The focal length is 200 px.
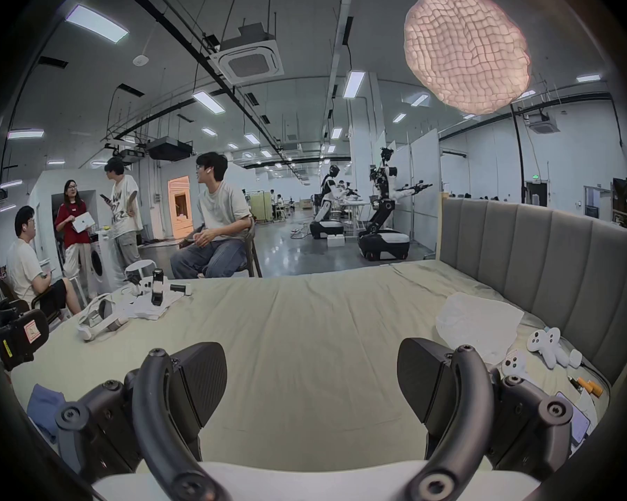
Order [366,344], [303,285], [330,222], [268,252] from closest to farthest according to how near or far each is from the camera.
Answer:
1. [366,344]
2. [303,285]
3. [268,252]
4. [330,222]

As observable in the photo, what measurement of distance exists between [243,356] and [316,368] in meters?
0.188

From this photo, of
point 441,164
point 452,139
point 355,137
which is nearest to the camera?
point 441,164

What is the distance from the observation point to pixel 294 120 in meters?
6.695

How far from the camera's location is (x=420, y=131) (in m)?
6.041

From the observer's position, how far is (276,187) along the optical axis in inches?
280.96

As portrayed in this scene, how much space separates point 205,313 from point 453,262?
114.7 centimetres

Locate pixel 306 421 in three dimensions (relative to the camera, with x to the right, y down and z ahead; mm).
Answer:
(-12, 303, 266)

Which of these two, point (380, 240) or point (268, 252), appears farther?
point (268, 252)

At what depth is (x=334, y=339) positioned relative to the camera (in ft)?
1.617

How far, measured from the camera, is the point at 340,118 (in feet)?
19.225

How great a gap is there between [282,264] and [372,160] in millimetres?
4412

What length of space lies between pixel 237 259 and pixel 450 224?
1.321m

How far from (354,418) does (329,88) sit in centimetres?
638.8

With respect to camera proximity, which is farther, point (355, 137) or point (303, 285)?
point (355, 137)

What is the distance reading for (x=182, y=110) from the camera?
470.8 cm

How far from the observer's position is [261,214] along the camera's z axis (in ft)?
23.082

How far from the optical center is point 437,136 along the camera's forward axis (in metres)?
1.968

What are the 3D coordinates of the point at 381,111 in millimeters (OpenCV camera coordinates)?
(2110, -4355, 4986)

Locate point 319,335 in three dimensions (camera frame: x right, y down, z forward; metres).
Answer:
(0.015, 0.236, 0.521)

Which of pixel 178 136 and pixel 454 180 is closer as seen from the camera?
pixel 178 136

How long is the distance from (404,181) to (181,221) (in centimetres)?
747.3

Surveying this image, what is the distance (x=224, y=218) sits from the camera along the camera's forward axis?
140.0 cm
